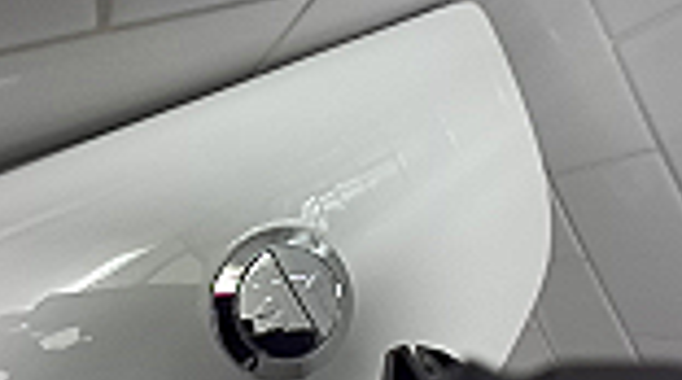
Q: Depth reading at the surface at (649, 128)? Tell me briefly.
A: 255 mm from the camera.
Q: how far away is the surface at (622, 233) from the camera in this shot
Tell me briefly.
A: Close to 294 mm.
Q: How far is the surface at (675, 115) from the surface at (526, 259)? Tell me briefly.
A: Best guess: 127 mm.
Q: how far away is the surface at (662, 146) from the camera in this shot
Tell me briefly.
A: It's about 254 mm away.
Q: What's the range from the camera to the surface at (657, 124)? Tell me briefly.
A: Around 250 mm.
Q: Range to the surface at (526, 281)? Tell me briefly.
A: Roughly 224 mm from the viewpoint.
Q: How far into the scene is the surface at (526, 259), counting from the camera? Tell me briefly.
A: Roughly 233 mm from the viewpoint.
